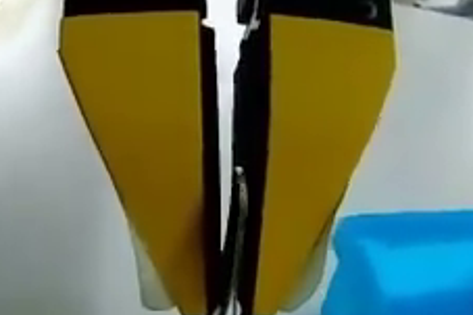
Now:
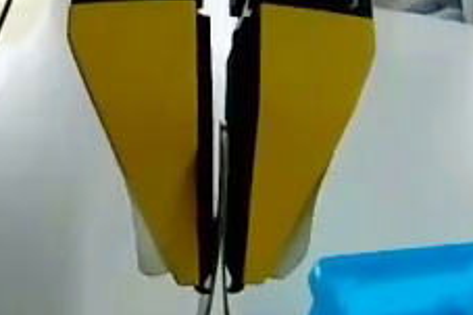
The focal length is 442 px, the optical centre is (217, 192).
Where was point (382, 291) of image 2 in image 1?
[411, 260]
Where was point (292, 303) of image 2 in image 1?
hidden
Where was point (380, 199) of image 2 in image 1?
[397, 175]
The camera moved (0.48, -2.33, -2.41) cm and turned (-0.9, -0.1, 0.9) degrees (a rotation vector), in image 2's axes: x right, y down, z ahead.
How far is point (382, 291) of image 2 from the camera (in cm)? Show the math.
Match in image 1: (411, 260)
Lens distortion: too large to triangulate
Depth ≈ 20.5 cm
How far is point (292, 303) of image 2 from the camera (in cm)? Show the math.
Match in image 1: hidden, so can't triangulate
Depth ≈ 23.7 cm
